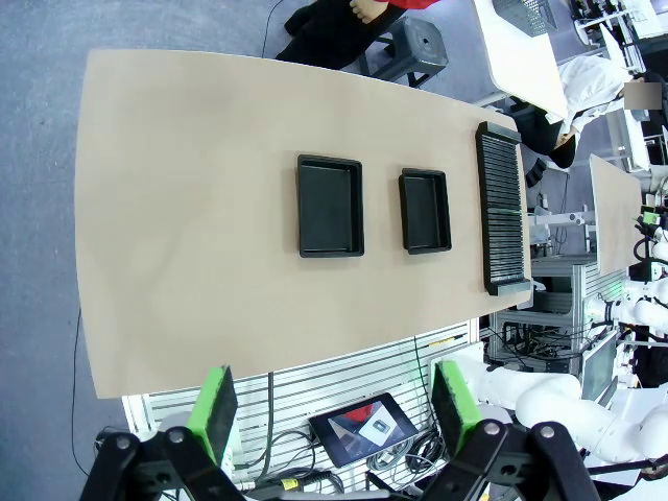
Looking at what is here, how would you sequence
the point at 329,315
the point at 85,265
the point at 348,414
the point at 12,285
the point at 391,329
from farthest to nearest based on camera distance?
the point at 12,285, the point at 348,414, the point at 391,329, the point at 329,315, the point at 85,265

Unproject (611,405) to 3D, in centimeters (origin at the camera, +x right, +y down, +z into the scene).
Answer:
(183.1, 99.4, 186.2)

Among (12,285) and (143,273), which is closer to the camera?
(143,273)

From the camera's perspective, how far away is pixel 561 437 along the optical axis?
0.286 feet

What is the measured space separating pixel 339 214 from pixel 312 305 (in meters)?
0.19

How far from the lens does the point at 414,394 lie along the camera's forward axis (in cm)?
102.9

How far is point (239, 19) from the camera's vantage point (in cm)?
148.7

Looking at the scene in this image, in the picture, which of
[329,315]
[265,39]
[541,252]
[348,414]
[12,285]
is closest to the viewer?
[329,315]

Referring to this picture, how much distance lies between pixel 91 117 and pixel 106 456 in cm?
60.4

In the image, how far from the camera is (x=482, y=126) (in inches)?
37.33

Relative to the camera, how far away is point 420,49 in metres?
1.52

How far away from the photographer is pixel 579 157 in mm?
3421

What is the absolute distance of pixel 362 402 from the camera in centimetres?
93.1

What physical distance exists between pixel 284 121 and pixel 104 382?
22.32 inches

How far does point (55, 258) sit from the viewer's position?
3.768 ft

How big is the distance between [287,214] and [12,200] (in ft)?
4.00

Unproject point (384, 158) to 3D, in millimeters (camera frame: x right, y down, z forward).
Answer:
(110, -214, 802)

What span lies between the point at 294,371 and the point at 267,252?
0.33 metres

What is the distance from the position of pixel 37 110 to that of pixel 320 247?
1.34 m

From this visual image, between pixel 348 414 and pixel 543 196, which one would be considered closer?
pixel 348 414

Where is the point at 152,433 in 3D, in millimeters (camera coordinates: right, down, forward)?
(-378, 371, 657)

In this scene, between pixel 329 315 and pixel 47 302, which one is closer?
pixel 329 315

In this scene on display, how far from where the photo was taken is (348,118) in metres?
0.75
